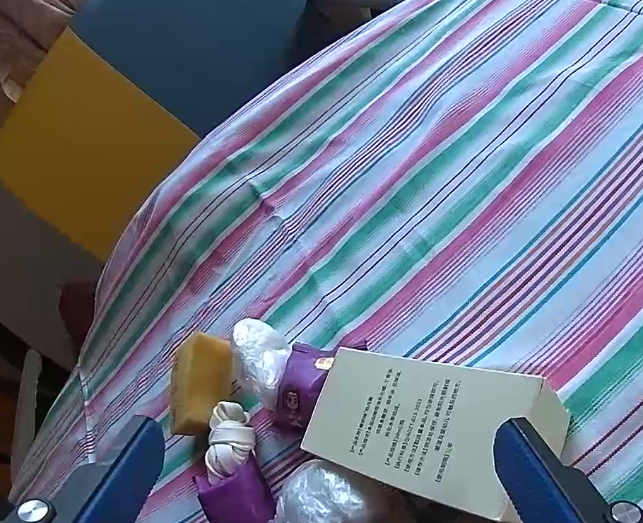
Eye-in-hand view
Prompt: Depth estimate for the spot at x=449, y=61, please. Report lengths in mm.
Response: 335 millimeters

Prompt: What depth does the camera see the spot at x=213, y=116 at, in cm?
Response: 86.0 centimeters

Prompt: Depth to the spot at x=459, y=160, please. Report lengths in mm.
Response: 278 millimeters

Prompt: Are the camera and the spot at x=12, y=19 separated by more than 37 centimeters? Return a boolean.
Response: true

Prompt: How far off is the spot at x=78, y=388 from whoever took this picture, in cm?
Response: 50.6 centimeters

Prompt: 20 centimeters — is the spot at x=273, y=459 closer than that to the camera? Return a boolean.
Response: false

